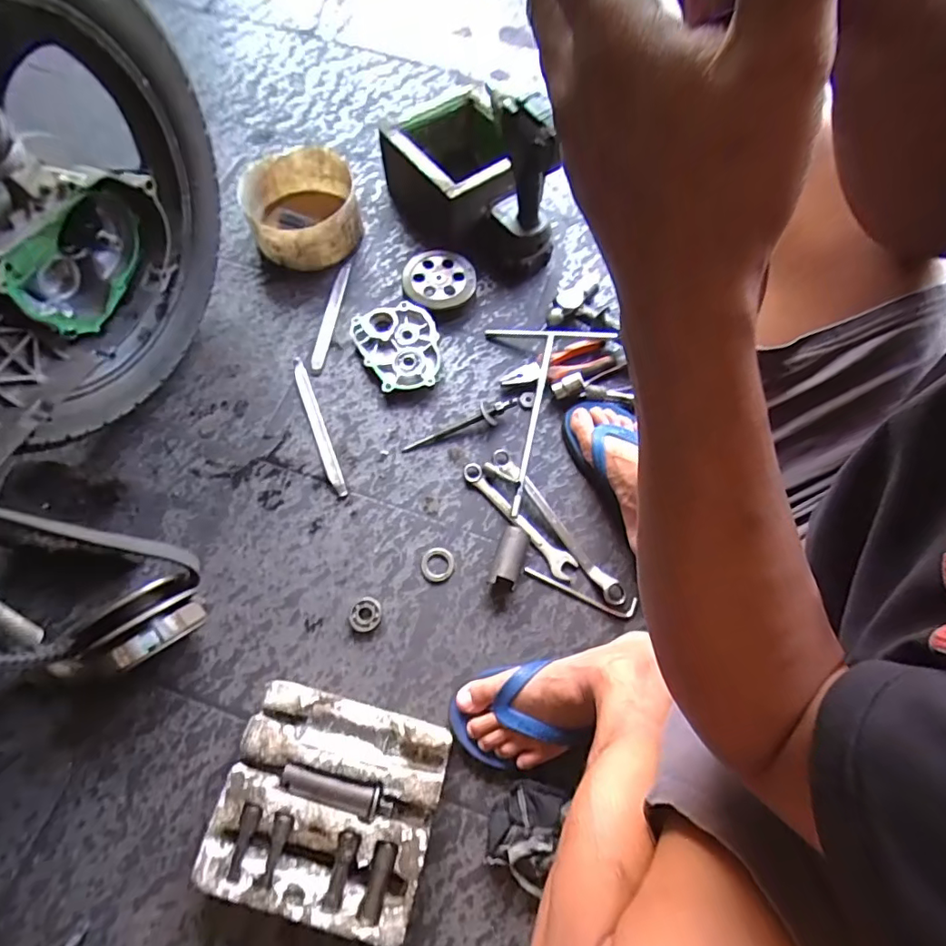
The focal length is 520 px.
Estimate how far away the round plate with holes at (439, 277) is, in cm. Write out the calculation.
Edges: (401, 280), (477, 280)
Real size ≈ 11.8 cm
Apparent size = 477 - 401 = 76 px
Depth = focal length · real size / apparent size = 520 · 11.8 / 76 = 80.7 cm
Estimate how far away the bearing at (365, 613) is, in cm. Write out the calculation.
Edges: (365, 596), (365, 634)
Real size ≈ 4.7 cm
Apparent size = 634 - 596 = 38 px
Depth = focal length · real size / apparent size = 520 · 4.7 / 38 = 64.3 cm
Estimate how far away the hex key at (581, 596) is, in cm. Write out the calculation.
Edges: (524, 573), (637, 605)
Real size ≈ 15.0 cm
Apparent size = √((637 - 524)² + (605 - 573)²) = 117 px
Depth = focal length · real size / apparent size = 520 · 15.0 / 117 = 66.7 cm
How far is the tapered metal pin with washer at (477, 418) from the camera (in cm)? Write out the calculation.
Edges: (404, 447), (531, 407)
Real size ≈ 18.8 cm
Apparent size = √((531 - 404)² + (447 - 407)²) = 133 px
Depth = focal length · real size / apparent size = 520 · 18.8 / 133 = 73.5 cm
